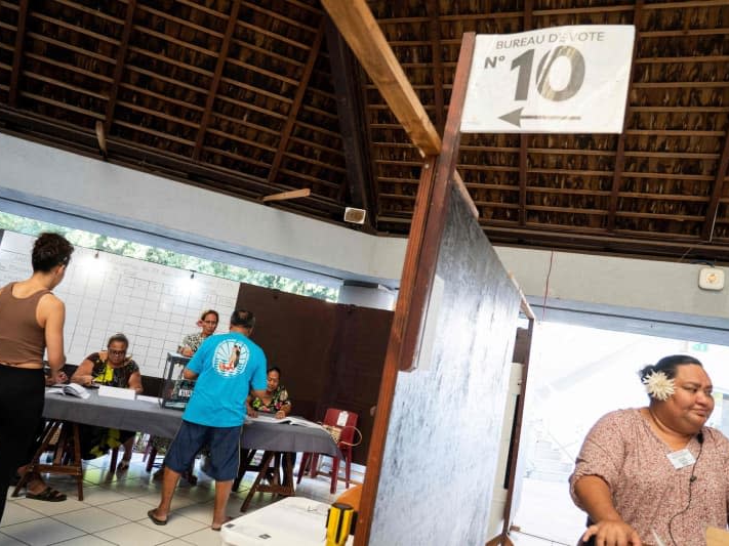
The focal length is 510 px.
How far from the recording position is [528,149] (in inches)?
245

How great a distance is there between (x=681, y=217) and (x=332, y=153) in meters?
4.46

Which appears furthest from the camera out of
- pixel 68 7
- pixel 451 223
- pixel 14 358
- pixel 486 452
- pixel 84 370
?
pixel 68 7

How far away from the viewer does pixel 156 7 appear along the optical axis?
19.3 feet

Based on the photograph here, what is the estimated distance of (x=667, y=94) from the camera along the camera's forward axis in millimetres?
5470

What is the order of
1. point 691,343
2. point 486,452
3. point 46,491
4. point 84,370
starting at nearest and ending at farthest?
point 486,452 < point 46,491 < point 84,370 < point 691,343

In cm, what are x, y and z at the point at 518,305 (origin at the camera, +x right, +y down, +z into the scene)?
(108, 23, 355)

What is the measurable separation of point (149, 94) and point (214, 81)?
2.87 ft

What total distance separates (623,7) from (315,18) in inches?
130

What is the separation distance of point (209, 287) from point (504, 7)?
4.76 metres

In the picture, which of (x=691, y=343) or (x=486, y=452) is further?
(x=691, y=343)

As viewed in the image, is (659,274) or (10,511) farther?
(659,274)

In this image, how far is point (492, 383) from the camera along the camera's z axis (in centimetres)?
299

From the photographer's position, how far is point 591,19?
5.26 metres

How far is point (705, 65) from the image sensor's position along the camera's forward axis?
521cm

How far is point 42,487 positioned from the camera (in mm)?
3832

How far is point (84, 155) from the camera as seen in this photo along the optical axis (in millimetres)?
6381

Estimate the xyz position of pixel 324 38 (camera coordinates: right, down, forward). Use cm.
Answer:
(-48, -282, 608)

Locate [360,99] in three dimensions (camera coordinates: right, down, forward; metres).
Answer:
(-0.05, -2.21, 6.45)

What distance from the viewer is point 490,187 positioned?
6.70 meters

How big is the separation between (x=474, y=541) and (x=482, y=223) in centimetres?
467

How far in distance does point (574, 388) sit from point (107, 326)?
1271 centimetres

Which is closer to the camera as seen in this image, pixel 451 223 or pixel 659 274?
pixel 451 223
